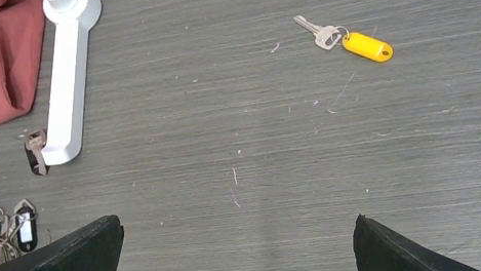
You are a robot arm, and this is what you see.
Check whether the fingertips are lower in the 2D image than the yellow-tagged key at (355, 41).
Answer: Yes.
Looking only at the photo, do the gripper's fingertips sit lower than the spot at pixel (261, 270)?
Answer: No.
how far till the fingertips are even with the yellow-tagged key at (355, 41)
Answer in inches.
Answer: The approach-axis offset between the TCP and the yellow-tagged key at (355, 41) is 10.4 inches.
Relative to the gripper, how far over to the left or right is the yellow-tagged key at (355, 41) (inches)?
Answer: Relative to the jaws, the side-to-side position of the yellow-tagged key at (355, 41) is 4.4 inches right.
